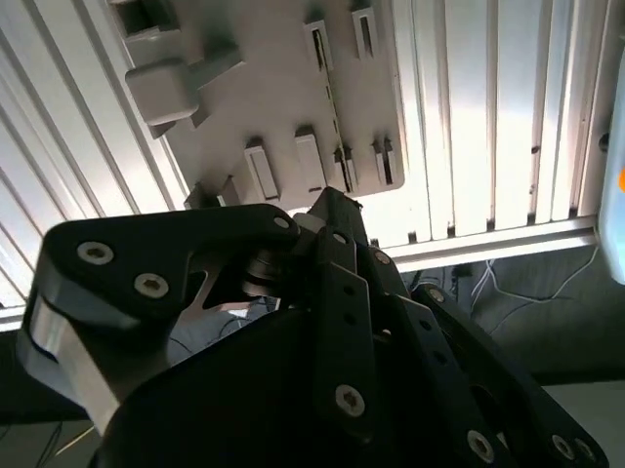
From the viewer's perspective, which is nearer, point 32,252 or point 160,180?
point 160,180

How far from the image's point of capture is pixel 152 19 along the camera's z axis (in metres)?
0.30

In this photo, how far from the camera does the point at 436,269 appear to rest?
1.43m

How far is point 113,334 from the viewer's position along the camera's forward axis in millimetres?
72

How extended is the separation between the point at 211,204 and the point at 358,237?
10.74 inches

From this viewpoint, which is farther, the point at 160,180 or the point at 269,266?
the point at 160,180

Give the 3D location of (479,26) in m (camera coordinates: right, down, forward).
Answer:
(0.132, -0.161, 0.301)

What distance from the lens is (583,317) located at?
59.57 inches

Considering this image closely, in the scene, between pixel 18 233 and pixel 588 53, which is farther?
pixel 18 233

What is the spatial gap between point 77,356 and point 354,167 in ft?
1.02

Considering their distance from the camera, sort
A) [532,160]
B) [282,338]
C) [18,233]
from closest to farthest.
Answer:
[282,338]
[532,160]
[18,233]

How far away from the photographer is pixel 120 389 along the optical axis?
2.61 inches

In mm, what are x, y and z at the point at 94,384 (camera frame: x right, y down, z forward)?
(-39, 28, 69)

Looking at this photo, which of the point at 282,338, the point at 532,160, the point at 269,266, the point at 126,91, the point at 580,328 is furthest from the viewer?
the point at 580,328

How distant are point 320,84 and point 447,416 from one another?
0.981 feet

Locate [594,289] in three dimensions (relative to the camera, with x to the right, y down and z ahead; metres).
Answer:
(1.067, 0.219, 1.441)

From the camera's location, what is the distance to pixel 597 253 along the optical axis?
4.459ft

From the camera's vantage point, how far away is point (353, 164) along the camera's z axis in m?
0.34

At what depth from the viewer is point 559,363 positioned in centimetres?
165.8

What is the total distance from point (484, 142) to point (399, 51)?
0.376ft

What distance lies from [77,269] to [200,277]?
0.110ft

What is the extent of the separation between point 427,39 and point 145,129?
0.26m

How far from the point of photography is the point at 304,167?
1.161ft
